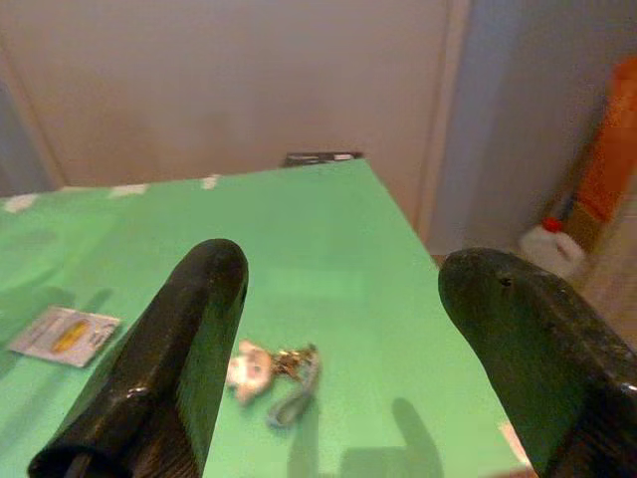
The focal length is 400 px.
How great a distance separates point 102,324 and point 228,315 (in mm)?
317

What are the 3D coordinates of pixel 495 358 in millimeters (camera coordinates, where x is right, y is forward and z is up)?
(38, 84, -26)

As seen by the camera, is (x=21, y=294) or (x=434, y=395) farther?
(x=21, y=294)

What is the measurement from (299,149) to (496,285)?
886 millimetres

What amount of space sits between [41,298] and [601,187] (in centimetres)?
100.6

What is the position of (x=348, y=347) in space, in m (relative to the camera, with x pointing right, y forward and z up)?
(0.030, 0.330, -0.093)

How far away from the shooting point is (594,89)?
0.859 m

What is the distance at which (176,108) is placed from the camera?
88.4cm

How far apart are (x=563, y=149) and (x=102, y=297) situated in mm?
997

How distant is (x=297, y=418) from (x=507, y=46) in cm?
85.8

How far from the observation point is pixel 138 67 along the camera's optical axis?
0.844 meters

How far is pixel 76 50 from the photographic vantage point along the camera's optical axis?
83.4cm

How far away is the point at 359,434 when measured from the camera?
0.271m

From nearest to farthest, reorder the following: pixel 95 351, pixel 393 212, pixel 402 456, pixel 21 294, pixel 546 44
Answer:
1. pixel 402 456
2. pixel 95 351
3. pixel 21 294
4. pixel 393 212
5. pixel 546 44

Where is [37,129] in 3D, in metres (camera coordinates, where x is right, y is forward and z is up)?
(-0.624, 0.918, 0.237)

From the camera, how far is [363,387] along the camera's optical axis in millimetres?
299

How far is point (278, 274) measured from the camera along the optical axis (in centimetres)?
41.6

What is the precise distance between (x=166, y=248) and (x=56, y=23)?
2.161ft

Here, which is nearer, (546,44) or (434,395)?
(434,395)

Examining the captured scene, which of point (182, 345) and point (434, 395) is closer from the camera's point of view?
point (182, 345)

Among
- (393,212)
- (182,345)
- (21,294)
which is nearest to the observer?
(182,345)

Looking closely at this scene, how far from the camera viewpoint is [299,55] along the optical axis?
2.733ft

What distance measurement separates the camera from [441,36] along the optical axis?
820mm
